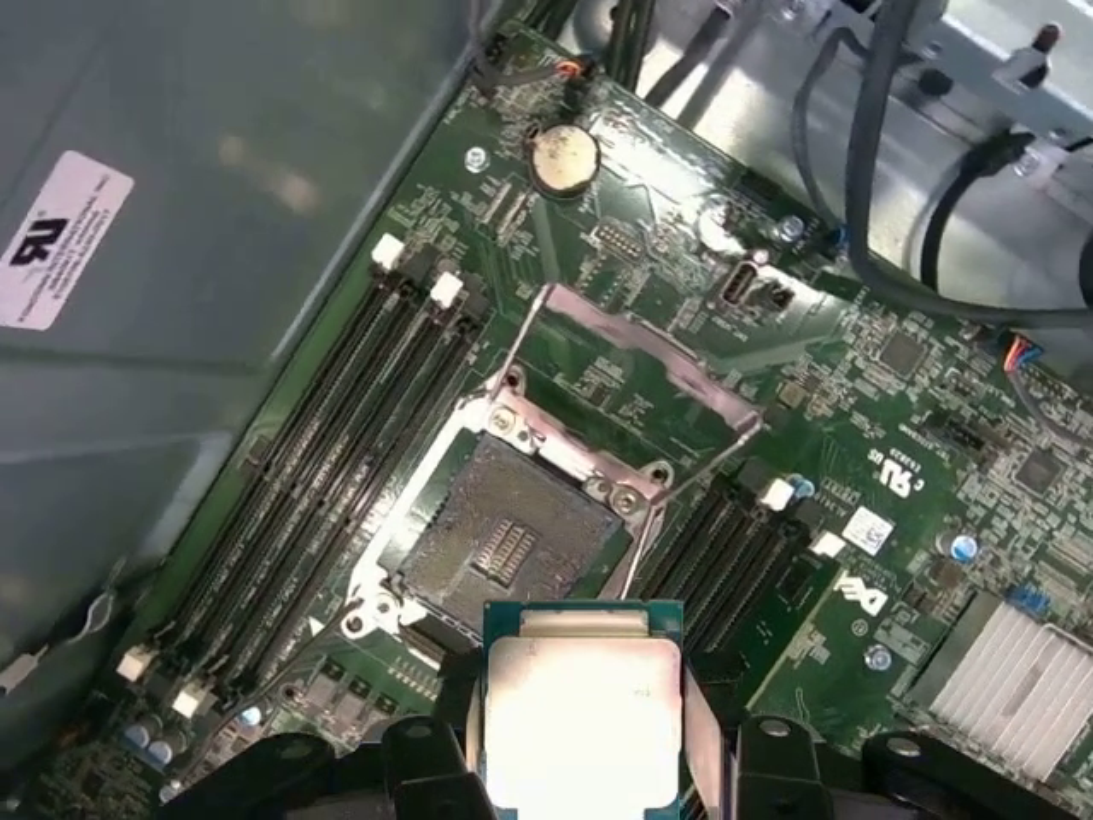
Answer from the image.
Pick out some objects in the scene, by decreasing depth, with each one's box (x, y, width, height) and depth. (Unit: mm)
black cable: [644, 7, 87, 101]; 226 mm
black cable: [791, 27, 75, 200]; 226 mm
black cable: [176, 600, 186, 181]; 221 mm
black cable: [921, 132, 114, 158]; 217 mm
green motherboard: [29, 77, 1064, 741]; 216 mm
silver heatsink: [915, 596, 178, 185]; 210 mm
black cable: [468, 0, 90, 91]; 206 mm
black cable: [1078, 231, 15, 77]; 205 mm
black cable: [1006, 367, 87, 81]; 199 mm
black cable: [845, 0, 248, 328]; 157 mm

